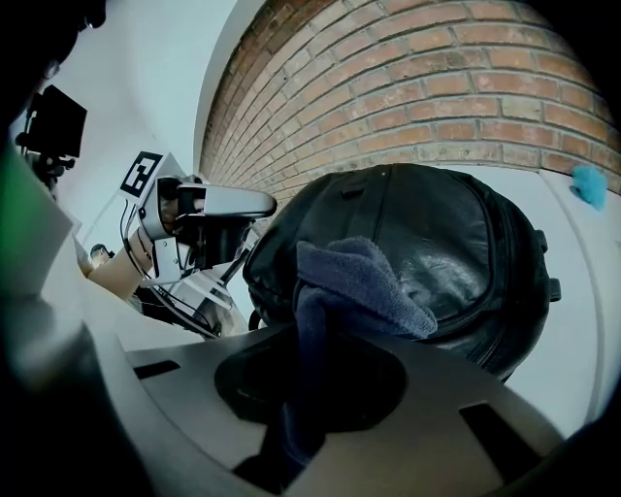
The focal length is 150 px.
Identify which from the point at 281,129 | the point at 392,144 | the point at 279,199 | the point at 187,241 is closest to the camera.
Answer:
the point at 187,241

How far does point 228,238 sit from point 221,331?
2038 millimetres

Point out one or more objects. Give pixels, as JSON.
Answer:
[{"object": "backpack", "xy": [455, 233]}, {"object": "dark blue cloth", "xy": [364, 281]}]

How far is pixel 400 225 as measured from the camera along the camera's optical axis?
0.419 ft

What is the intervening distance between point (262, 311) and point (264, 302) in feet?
0.04

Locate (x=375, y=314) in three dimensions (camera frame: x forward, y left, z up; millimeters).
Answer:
(96, -46, -46)

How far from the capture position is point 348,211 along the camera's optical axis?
0.16 meters

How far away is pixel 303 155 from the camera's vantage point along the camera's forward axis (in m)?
0.60

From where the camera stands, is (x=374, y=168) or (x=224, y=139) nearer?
(x=374, y=168)

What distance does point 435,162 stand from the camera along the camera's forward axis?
0.32m

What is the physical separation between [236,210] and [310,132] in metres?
0.55

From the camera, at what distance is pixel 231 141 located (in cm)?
77.5

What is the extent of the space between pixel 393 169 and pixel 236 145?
1.05 metres

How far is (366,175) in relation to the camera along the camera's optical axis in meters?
0.20

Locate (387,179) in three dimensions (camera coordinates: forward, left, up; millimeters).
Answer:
(168, -98, 93)

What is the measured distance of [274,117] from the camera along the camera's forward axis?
499mm

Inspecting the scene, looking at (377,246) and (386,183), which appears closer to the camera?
(377,246)

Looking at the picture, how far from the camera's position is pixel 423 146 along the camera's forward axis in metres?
0.31
